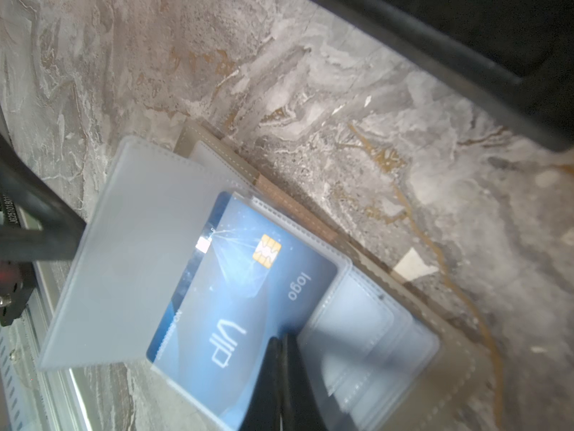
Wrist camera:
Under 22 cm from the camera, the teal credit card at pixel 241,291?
Yep
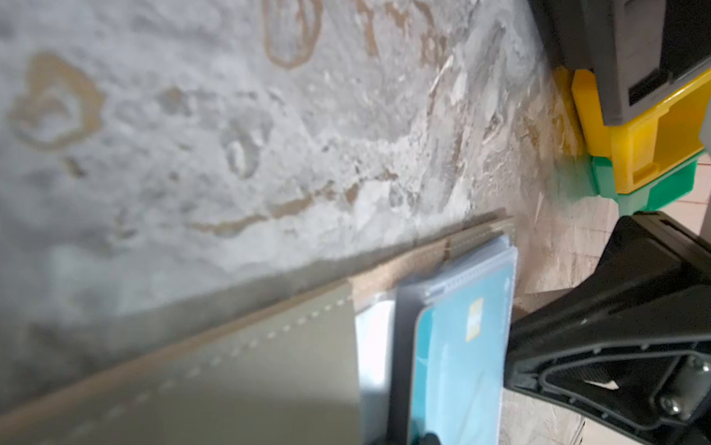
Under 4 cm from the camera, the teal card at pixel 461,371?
Nope
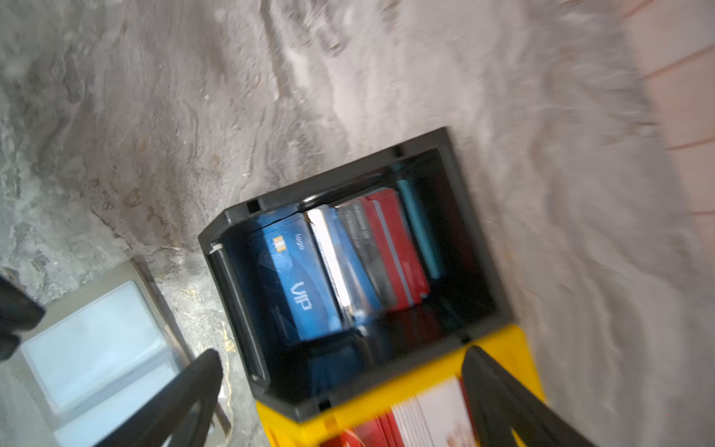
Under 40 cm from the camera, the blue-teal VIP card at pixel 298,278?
Yep
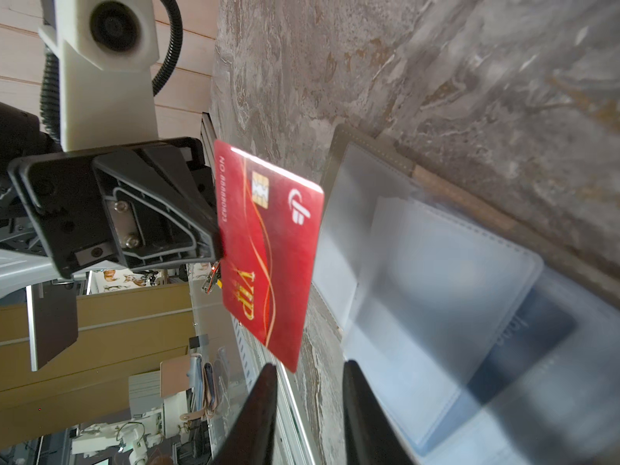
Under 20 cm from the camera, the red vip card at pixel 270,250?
Yep
